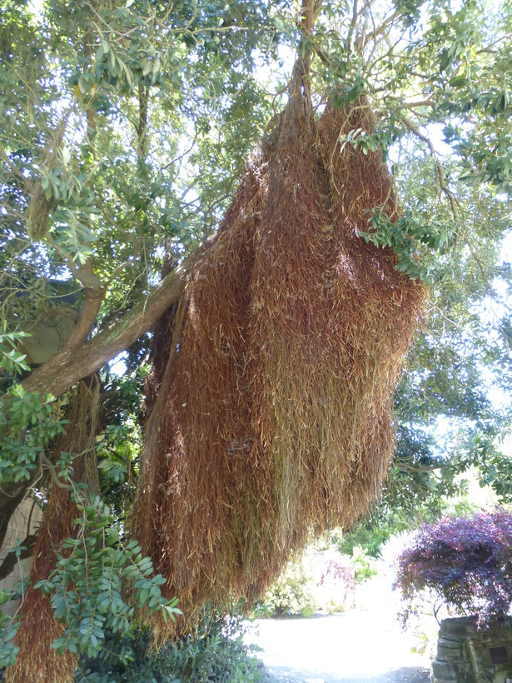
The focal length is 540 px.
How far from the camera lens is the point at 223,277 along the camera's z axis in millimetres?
2740

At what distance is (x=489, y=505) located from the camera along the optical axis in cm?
824

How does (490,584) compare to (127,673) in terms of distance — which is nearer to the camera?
(127,673)

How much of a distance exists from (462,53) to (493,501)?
23.9 ft

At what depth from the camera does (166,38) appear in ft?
8.80

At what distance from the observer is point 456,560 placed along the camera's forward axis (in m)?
6.65

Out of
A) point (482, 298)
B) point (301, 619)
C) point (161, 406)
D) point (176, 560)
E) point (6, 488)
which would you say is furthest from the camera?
point (301, 619)

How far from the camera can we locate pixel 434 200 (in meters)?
3.55

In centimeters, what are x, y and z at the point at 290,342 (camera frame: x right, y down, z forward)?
(15, 1, 232)

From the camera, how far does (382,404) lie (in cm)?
253

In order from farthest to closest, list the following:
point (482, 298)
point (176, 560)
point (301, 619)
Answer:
point (301, 619) → point (482, 298) → point (176, 560)

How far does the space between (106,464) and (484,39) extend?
378cm

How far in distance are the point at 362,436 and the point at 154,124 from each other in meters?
2.97

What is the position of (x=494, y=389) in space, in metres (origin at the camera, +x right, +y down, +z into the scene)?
(2.02, 0.41, 4.59)

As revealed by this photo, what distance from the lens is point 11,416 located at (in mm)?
2527

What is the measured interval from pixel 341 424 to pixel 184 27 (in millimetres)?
2248

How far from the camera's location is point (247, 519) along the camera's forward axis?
2.44 meters

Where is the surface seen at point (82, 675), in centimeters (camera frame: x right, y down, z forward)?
(-109, 209, 339)

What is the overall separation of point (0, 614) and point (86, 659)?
1.93 meters

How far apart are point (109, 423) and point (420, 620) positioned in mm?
7060

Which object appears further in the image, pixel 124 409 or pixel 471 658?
pixel 471 658

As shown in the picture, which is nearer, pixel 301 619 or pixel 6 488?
pixel 6 488

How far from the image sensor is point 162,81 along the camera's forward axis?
245 cm
